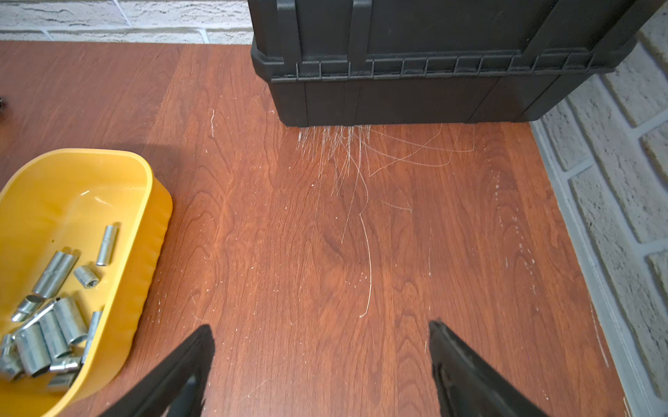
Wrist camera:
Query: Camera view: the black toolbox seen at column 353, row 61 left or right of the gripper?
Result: Right, judging by the image.
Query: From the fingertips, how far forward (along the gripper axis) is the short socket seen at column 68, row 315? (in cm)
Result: Close to 11.2 cm.
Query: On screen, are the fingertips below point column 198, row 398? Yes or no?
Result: No.
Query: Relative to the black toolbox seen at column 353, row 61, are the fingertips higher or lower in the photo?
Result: The fingertips are lower in the photo.
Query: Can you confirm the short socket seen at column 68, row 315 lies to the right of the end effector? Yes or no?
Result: no
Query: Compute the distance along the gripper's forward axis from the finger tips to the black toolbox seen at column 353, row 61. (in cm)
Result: 23.2 cm forward.
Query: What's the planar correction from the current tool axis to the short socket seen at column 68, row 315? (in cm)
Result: It's 27.9 cm left and 12.5 cm down.
